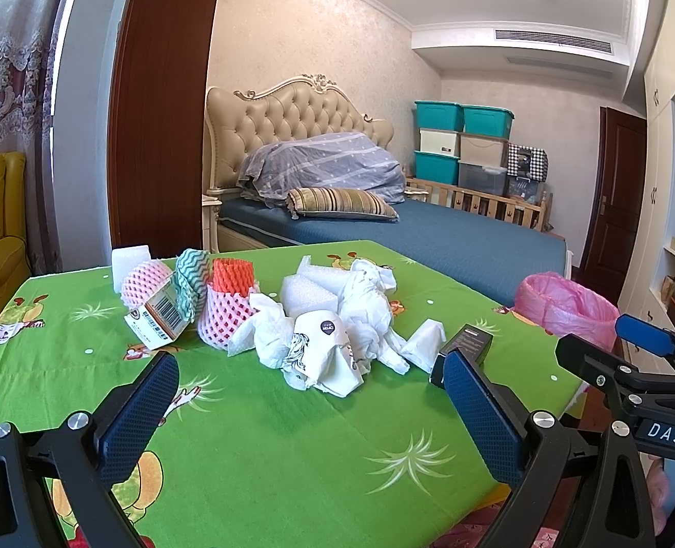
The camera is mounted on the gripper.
Where along the depth axis is point (247, 455), counting from the camera, in feet? Return JSON.
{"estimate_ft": 0.7}
the camera and point (335, 59) more than 20 ft apart? Return JSON.
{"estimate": false}
Please tell me the depth of point (383, 214) as seen from the camera. Measure in feet. Return JSON.
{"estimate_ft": 5.4}
how far point (501, 319) from point (383, 214)
Measure in feet. Return JSON.
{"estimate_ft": 4.1}
I need to know which of point (265, 84) and point (485, 244) is farther from the camera. Return JSON.
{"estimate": "point (265, 84)"}
Of point (501, 319) and point (196, 245), which one is farther from the camera? Return JSON.
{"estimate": "point (196, 245)"}
